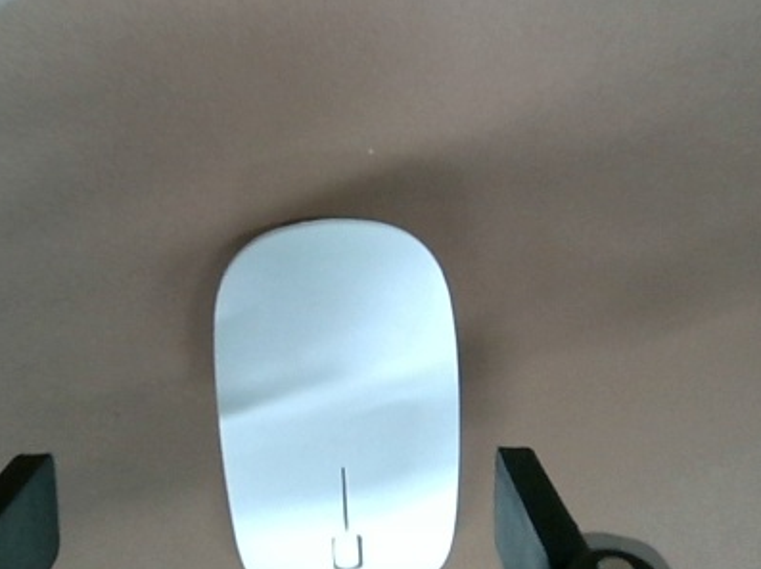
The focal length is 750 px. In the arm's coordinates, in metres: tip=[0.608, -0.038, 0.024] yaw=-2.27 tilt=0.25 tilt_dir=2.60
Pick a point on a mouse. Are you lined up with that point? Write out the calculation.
Mouse: at (334, 320)
Where the gripper would land: (280, 413)
Offset right in the picture ≈ 0.013 m
Offset up in the picture ≈ 0.023 m
Picture right, in the arm's axes = (cos(yaw), sin(yaw)) = (cos(-2.27), sin(-2.27)) = (-0.644, -0.765)
Picture up, in the arm's axes = (-sin(yaw), cos(yaw)) = (0.765, -0.644)
Move = offset right · picture right + offset up · picture up = 0.013 · (-0.644, -0.765) + 0.023 · (0.765, -0.644) = (0.009, -0.025) m
Target = tip + move = (0.608, -0.038) + (0.009, -0.025) = (0.617, -0.063) m
Distance to move = √(0.009² + (-0.025)²) = 0.027 m
Lined up (within 0.02 m)? 0.027 ≥ 0.02, so no
